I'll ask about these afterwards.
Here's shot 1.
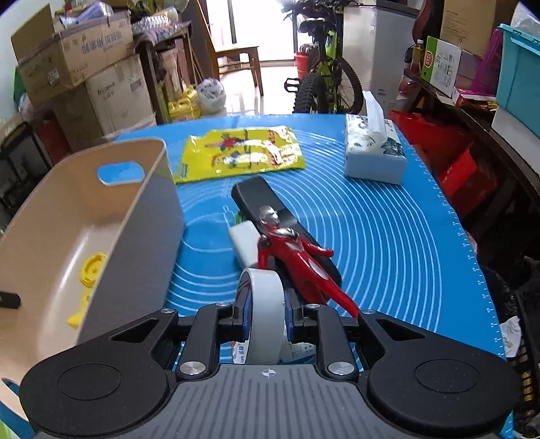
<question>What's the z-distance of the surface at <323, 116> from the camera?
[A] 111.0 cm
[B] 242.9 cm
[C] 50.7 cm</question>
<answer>C</answer>
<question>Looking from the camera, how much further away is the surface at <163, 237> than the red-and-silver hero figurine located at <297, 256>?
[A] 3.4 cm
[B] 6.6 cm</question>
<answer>A</answer>
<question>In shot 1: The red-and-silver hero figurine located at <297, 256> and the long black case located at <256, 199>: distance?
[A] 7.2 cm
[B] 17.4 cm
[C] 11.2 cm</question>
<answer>C</answer>
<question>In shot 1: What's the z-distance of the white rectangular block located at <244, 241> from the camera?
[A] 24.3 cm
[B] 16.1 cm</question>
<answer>A</answer>
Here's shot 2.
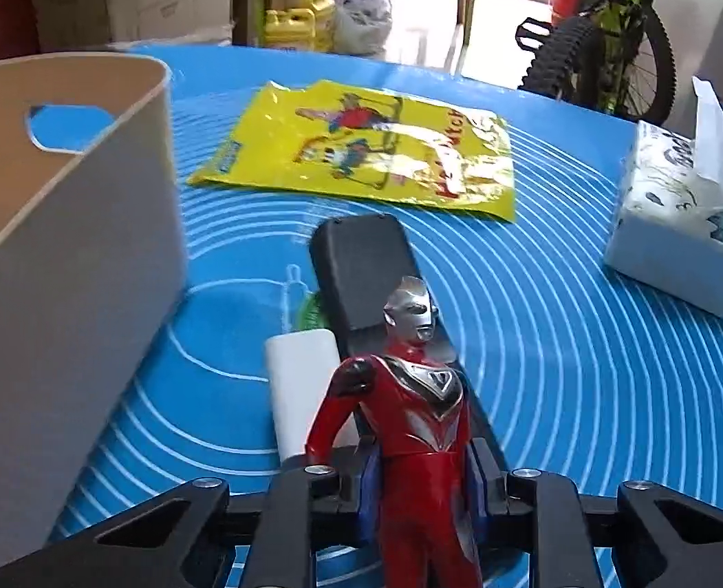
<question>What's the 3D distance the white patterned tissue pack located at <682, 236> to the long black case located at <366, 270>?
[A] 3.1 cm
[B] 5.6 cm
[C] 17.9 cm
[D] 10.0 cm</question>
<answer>C</answer>
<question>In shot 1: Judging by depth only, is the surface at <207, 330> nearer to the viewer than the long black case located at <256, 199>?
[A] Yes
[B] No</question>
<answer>A</answer>
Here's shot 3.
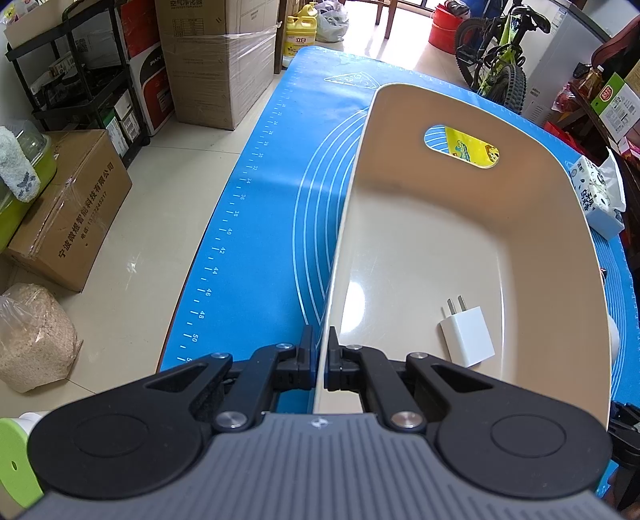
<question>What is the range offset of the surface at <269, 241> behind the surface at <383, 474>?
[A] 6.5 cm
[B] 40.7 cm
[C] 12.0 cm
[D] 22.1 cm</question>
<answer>D</answer>
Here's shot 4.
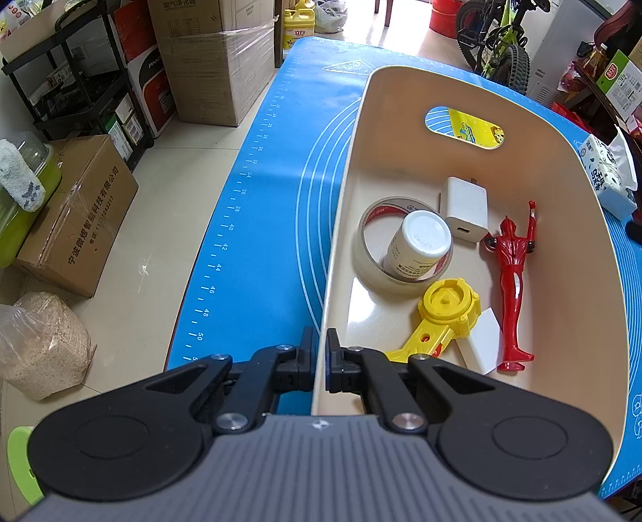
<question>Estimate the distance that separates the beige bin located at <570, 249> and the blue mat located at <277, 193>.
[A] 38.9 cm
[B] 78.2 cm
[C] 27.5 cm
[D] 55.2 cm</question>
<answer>C</answer>
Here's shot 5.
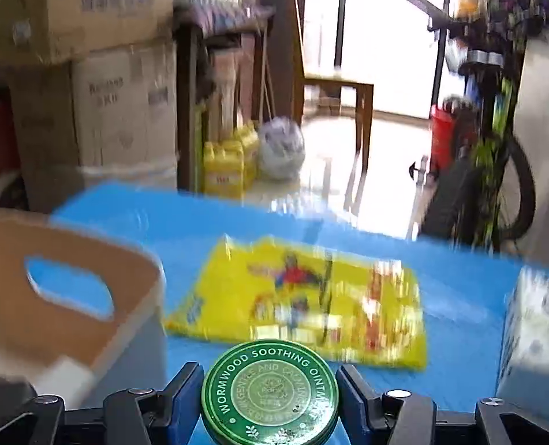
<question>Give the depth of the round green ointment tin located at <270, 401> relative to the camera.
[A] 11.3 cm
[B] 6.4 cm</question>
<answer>A</answer>
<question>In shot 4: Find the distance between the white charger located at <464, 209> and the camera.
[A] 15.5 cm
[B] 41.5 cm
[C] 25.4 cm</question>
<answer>C</answer>
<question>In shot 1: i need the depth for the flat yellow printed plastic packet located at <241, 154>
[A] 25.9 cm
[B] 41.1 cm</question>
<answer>B</answer>
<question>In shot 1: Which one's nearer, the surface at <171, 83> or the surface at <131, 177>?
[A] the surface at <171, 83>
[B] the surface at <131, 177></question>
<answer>B</answer>
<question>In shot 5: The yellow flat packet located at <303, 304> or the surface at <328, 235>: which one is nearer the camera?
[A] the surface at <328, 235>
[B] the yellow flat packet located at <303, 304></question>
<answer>B</answer>
